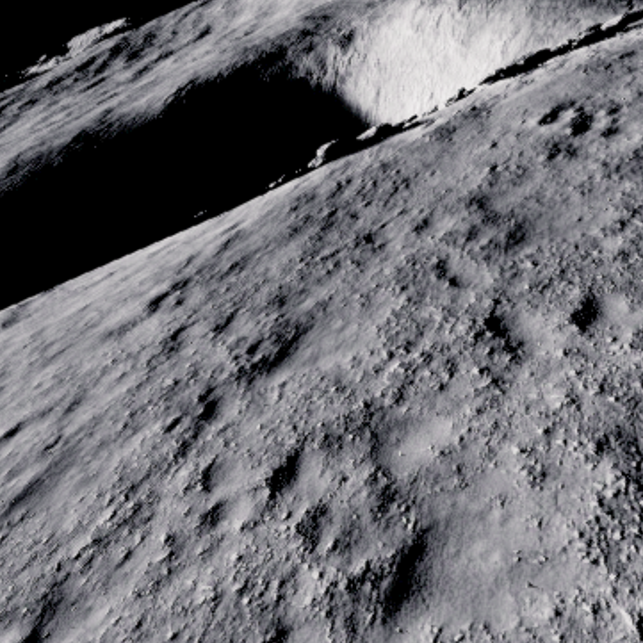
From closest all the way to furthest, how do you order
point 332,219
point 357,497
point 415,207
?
point 357,497, point 415,207, point 332,219

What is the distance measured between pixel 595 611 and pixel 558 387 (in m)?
2.44

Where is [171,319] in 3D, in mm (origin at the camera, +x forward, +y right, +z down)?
(11161, -2998, -55)

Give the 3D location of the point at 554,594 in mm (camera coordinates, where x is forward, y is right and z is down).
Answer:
(4652, 1794, 2103)

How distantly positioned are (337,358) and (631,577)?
14.4ft

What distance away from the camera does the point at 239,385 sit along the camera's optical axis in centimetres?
845

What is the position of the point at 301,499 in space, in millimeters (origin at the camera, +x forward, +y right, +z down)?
(6279, -234, 1917)

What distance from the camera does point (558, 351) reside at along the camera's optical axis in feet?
22.3

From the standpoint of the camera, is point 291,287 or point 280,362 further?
point 291,287

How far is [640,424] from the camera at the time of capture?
5634mm

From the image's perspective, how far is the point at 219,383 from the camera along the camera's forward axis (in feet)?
28.4

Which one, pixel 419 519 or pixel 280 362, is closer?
pixel 419 519

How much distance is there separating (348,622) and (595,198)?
749 centimetres

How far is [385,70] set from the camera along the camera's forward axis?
7872 centimetres

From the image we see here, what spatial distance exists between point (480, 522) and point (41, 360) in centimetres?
982

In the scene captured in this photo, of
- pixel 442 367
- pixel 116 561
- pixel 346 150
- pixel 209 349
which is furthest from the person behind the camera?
pixel 346 150

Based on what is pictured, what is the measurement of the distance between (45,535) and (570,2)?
74.5 meters

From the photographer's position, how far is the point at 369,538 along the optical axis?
221 inches

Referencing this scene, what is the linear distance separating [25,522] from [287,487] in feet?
12.6

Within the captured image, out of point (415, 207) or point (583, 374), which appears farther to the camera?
point (415, 207)

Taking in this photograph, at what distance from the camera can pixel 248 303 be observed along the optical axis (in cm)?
1056

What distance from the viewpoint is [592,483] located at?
5306mm

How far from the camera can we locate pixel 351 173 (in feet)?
48.6
